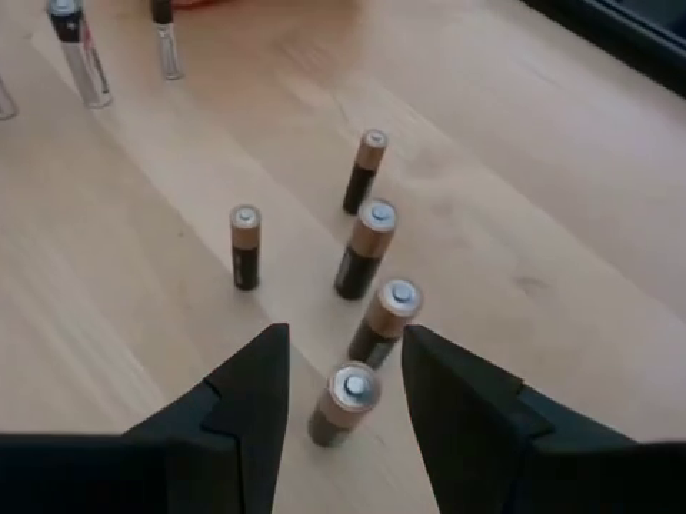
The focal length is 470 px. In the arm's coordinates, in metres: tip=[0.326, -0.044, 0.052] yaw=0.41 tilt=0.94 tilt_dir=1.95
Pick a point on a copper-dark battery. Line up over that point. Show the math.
Copper-dark battery: at (378, 219)
Going straight down, the gripper lands at: (344, 363)
Error right in the picture ≈ 0.013 m
Error up in the picture ≈ 0.048 m
Picture right, in the arm's axes = (cos(yaw), sin(yaw)) = (cos(0.41), sin(0.41)) = (0.917, 0.399)
Picture up, in the arm's axes = (-sin(yaw), cos(yaw)) = (-0.399, 0.917)
Move = error right × picture right + error up × picture up = 0.013 × (0.917, 0.399) + 0.048 × (-0.399, 0.917) = (-0.007, 0.049) m
New position = tip + move = (0.326, -0.044) + (-0.007, 0.049) = (0.319, 0.005) m
Distance to move = √((-0.007)² + 0.049²) = 0.049 m
Lined up to begin with (within 0.02 m)? 0.049 ≥ 0.02, so no
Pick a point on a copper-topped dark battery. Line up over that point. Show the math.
Copper-topped dark battery: at (375, 142)
Going straight down, the gripper lands at: (344, 363)
Error right in the picture ≈ 0.017 m
Error up in the picture ≈ 0.090 m
Picture right, in the arm's axes = (cos(yaw), sin(yaw)) = (cos(0.41), sin(0.41)) = (0.917, 0.399)
Picture up, in the arm's axes = (-sin(yaw), cos(yaw)) = (-0.399, 0.917)
Move = error right × picture right + error up × picture up = 0.017 × (0.917, 0.399) + 0.090 × (-0.399, 0.917) = (-0.020, 0.089) m
New position = tip + move = (0.326, -0.044) + (-0.020, 0.089) = (0.306, 0.045) m
Distance to move = √((-0.020)² + 0.089²) = 0.091 m
Lined up to begin with (within 0.02 m)? 0.091 ≥ 0.02, so no
